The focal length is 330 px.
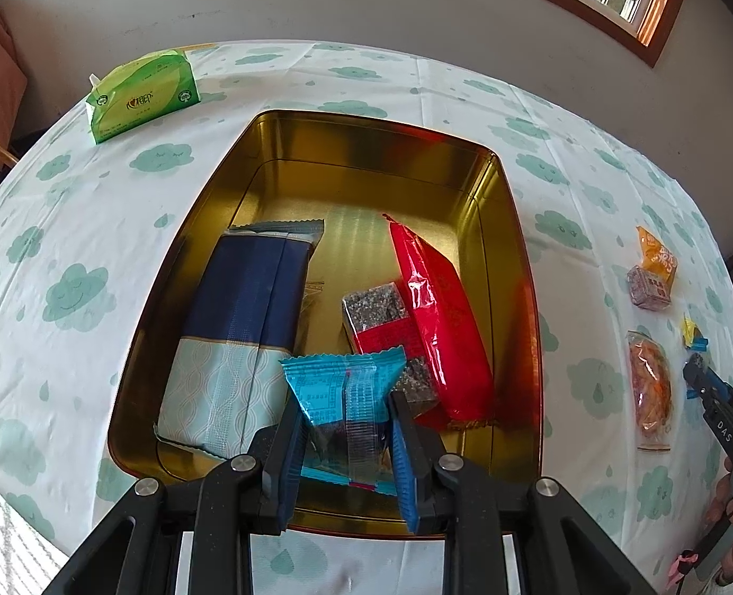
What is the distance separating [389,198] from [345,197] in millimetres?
33

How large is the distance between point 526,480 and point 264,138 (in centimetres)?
26.0

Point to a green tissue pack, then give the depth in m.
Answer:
(143,93), 0.240 m

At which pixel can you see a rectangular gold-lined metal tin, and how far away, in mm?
(525, 287), 153 mm

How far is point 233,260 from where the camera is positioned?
150 millimetres

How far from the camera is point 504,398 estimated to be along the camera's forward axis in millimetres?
152

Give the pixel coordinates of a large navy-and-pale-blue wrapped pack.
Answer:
(239,340)

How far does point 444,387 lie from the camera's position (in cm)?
13.2

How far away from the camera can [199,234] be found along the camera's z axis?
6.15 inches

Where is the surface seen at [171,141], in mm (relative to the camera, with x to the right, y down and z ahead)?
(-187, -158, 252)

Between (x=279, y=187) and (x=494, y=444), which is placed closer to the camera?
(x=494, y=444)

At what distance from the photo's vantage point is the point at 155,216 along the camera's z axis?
0.670 ft

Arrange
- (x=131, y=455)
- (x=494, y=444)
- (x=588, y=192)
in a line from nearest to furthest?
(x=131, y=455) → (x=494, y=444) → (x=588, y=192)

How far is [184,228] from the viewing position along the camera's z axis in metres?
0.140

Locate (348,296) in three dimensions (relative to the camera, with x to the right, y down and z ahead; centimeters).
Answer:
(-0.8, 0.0, 14.9)

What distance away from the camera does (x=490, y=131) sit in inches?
12.75

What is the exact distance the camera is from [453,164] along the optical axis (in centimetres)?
22.7

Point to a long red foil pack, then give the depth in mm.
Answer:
(443, 329), 141 mm

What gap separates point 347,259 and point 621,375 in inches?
8.95

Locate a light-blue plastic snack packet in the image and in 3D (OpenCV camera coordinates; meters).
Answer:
(345, 395), at (-0.007, 0.032, 0.102)

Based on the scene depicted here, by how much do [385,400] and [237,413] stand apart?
5.8 centimetres

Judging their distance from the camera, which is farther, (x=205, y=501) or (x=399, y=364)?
(x=399, y=364)
